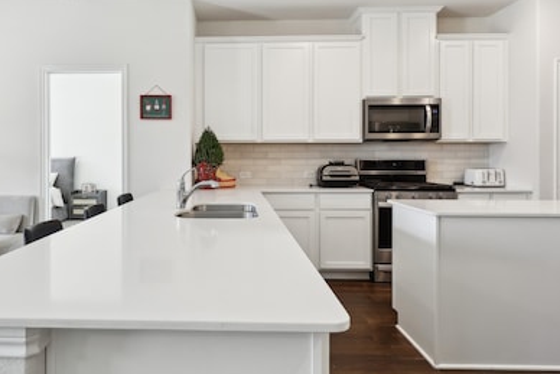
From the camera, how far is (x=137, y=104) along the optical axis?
3962mm

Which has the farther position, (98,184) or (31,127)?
(98,184)

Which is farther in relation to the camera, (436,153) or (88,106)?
(88,106)

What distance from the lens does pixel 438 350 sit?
2591 mm

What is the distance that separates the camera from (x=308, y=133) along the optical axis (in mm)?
4452

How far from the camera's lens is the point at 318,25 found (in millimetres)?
4754

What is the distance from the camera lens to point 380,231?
4.32m

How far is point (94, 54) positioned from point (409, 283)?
3283mm

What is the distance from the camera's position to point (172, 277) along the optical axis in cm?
106

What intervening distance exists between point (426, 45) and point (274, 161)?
1.85 meters

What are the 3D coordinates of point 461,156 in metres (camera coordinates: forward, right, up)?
(4.93, 1.85, 0.33)

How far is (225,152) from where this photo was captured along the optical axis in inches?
184

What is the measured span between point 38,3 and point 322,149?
316 cm

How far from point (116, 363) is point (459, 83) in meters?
4.41

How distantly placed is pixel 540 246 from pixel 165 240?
80.7 inches

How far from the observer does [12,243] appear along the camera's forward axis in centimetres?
348

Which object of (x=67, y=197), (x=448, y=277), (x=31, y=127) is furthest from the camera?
(x=67, y=197)

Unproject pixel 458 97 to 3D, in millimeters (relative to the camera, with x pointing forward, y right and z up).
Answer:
(4552, 1700, 883)

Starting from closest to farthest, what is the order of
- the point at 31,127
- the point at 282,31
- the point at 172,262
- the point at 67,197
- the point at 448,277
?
1. the point at 172,262
2. the point at 448,277
3. the point at 31,127
4. the point at 282,31
5. the point at 67,197

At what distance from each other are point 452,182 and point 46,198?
13.4ft

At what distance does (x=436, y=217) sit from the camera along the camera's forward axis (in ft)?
8.35

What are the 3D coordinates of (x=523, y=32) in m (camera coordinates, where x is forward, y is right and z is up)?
(4.37, 2.21, 1.44)
